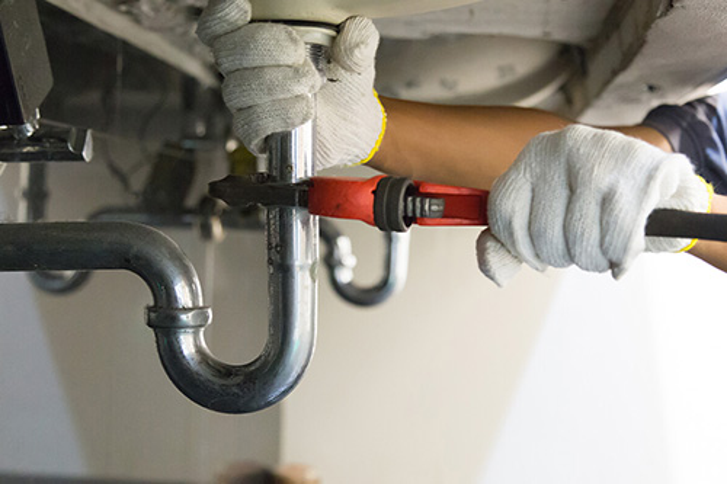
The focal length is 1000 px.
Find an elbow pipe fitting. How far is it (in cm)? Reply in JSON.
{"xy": [348, 262], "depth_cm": 138.9}
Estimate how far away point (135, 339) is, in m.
1.206
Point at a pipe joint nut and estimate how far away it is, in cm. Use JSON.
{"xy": [179, 317], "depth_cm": 68.5}
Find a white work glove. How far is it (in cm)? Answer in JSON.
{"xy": [585, 204], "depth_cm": 58.7}
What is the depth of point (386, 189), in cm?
64.1
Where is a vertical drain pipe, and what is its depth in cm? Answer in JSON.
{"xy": [282, 291], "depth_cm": 70.8}
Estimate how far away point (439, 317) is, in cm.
184.0
